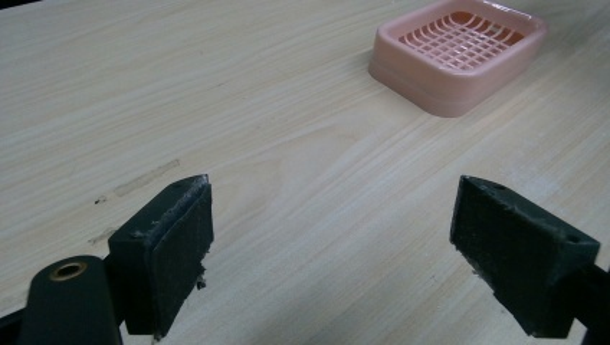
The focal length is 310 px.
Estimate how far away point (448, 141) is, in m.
0.207
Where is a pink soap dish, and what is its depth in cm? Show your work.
Pixel: (452, 51)
Edge pixels: (377, 30), (515, 76)
Size in pixels = sqrt((515 - 377)**2 + (76 - 30)**2) = 145 px
Actual size ~ 11.2 cm
Distance = focal length * actual size / size in pixels = 310 * 11.2 / 145 = 23.9 cm
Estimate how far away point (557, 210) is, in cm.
17.5
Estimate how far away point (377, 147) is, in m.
0.204
